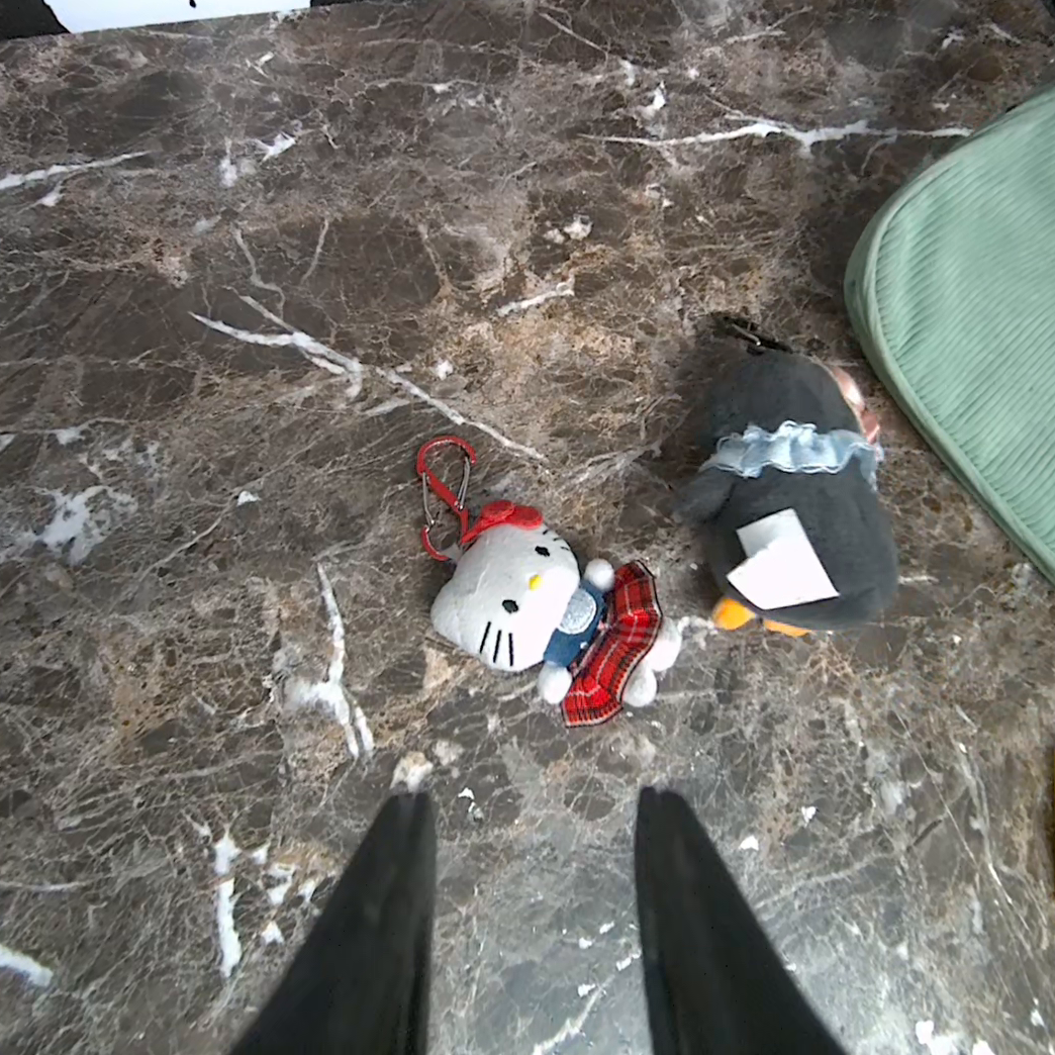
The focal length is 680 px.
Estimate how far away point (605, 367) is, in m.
0.340
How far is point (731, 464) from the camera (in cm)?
28.6
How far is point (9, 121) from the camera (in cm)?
32.3
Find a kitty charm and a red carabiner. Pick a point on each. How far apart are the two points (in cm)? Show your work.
Kitty charm: at (515, 607), depth ≈ 25.0 cm
Red carabiner: at (448, 439), depth ≈ 30.9 cm
Difference in the image plane ≈ 6.6 cm
Depth difference = 30.9 − 25.0 = 5.9 cm
Total distance = √(difference in the image plane² + depth difference²) = √(6.6² + 5.9²) = 8.9 cm
